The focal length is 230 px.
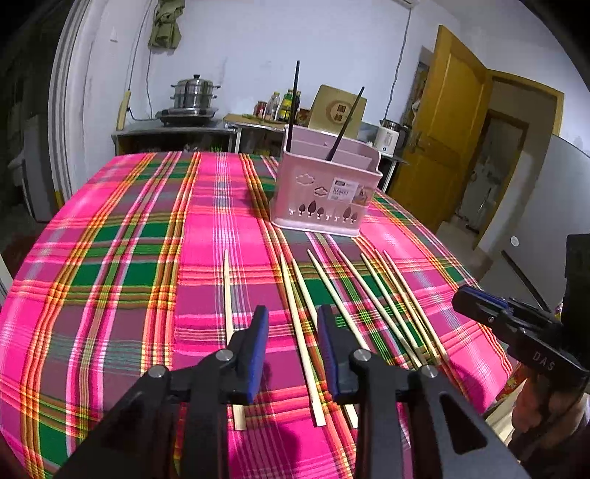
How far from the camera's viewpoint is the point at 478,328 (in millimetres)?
241

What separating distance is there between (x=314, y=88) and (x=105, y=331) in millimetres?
1749

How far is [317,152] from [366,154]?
0.093 metres

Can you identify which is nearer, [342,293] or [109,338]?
[109,338]

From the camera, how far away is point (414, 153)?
53.07 inches

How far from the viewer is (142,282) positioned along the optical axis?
0.640 ft

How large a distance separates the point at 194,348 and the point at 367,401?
0.150 metres

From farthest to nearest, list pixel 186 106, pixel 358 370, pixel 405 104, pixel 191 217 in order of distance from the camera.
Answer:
1. pixel 405 104
2. pixel 186 106
3. pixel 191 217
4. pixel 358 370

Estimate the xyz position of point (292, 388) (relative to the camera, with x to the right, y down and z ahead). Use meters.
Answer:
(0.001, 0.105, 0.153)

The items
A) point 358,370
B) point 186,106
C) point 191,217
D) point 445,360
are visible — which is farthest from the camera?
point 186,106

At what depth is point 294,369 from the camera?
6.60 inches

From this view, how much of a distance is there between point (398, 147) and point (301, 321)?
1478 mm

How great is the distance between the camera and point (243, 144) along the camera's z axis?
4.491ft

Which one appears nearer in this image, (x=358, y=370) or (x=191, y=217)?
(x=358, y=370)

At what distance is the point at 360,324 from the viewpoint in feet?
0.720

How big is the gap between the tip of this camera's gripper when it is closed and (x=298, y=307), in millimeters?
93

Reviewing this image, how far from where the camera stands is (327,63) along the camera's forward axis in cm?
118.8

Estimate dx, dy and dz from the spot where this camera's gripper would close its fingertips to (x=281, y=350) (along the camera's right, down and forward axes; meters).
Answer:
(-0.009, 0.047, 0.048)

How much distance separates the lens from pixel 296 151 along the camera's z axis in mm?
305

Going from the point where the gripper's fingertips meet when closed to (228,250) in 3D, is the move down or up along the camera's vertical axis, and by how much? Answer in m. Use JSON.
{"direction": "up", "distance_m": 0.039}

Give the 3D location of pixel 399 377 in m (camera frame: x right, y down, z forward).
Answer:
(0.039, 0.045, 0.067)

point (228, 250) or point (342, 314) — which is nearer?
point (342, 314)

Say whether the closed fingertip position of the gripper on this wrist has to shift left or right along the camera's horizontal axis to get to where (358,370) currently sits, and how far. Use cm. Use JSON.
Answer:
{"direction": "right", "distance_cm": 2.4}

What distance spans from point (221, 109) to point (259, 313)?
1.644 metres

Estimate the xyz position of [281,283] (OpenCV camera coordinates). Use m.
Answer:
(-0.011, 0.032, 0.242)

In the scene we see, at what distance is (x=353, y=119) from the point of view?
1.102 metres

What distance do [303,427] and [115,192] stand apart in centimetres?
44.9
